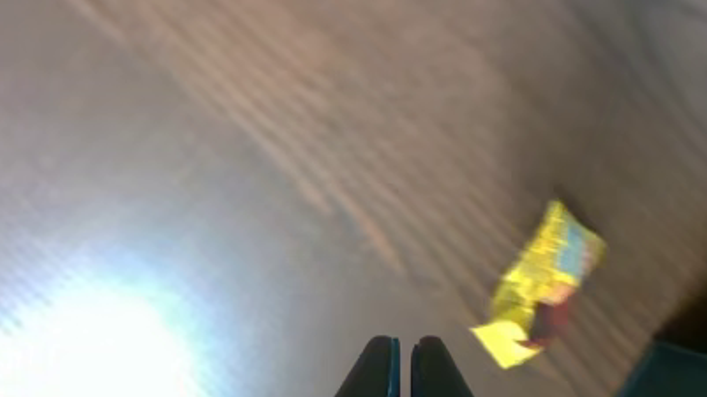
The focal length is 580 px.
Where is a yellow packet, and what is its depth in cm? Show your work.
Location: (565, 251)
Edge pixels: (496, 361), (581, 225)
Size in pixels = √((581 - 496)² + (361 - 225)²) = 160 px
Actual size ≈ 9.8 cm
Depth = focal length · actual size / size in pixels = 580 · 9.8 / 160 = 35.5 cm
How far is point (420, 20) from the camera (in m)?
0.379
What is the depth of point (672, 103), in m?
0.399
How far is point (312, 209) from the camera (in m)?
0.353
